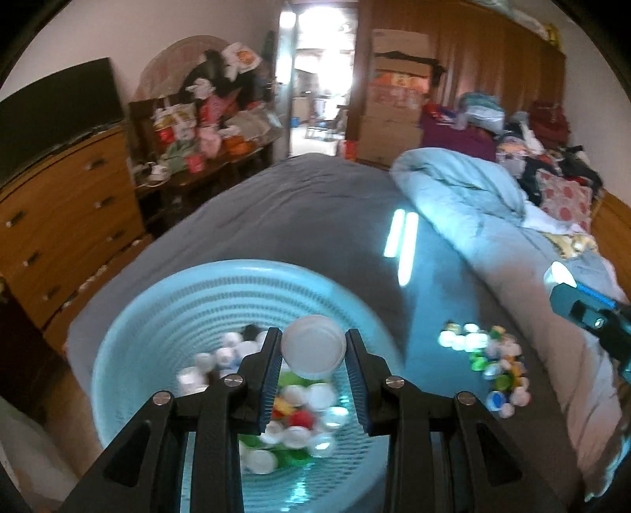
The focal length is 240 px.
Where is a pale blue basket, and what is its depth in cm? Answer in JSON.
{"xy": [166, 316], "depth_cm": 29.4}
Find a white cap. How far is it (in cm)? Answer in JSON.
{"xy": [314, 352], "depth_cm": 11.1}
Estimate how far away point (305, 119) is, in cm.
414.0
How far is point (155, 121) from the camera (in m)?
0.984
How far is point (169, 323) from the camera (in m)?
0.299
